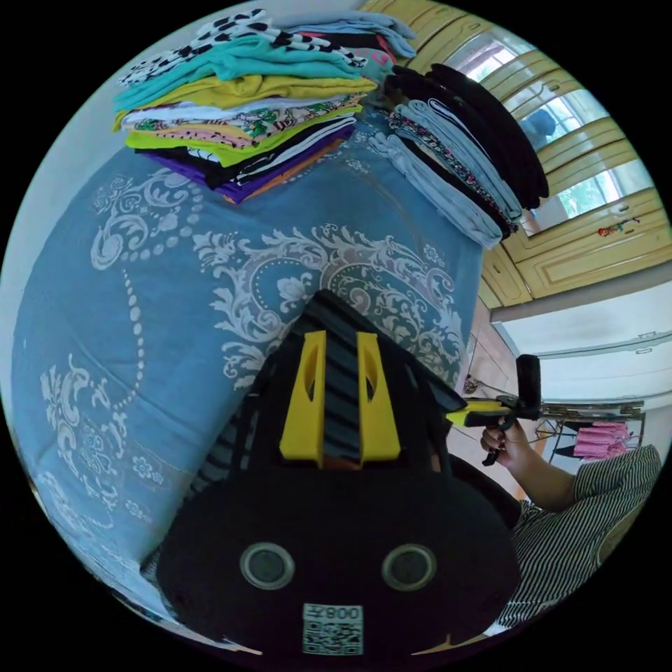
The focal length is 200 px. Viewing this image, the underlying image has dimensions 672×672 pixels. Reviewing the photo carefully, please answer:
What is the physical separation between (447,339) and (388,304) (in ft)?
0.531

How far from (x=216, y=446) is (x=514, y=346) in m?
2.497

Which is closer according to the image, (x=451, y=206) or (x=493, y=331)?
(x=451, y=206)

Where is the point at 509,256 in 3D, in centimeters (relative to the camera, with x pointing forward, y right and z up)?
(100.8, 119.6, 60.5)

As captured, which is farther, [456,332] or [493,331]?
[493,331]

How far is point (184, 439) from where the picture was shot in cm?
20.9

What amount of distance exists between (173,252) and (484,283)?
6.255ft

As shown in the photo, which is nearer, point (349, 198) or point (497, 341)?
point (349, 198)

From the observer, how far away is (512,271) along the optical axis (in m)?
1.092

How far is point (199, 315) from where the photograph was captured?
23.8 cm

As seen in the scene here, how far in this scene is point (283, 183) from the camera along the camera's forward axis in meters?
0.303

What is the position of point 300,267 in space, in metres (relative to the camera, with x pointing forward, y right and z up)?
(0.297, -0.064, 0.119)

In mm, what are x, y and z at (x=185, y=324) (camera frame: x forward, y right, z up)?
(229, -224, 25)

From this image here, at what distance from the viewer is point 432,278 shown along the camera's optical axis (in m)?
0.395

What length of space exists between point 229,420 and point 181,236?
30.3cm

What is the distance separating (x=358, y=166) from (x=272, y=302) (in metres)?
0.422

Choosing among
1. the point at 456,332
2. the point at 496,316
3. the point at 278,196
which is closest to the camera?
the point at 278,196

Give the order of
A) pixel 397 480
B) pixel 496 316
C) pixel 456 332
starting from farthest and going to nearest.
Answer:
pixel 496 316
pixel 456 332
pixel 397 480

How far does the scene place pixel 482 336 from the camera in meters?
1.502

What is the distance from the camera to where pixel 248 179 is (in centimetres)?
22.6

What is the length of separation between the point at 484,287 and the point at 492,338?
527mm

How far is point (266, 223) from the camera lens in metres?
0.285

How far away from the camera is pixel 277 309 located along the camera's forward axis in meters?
0.277
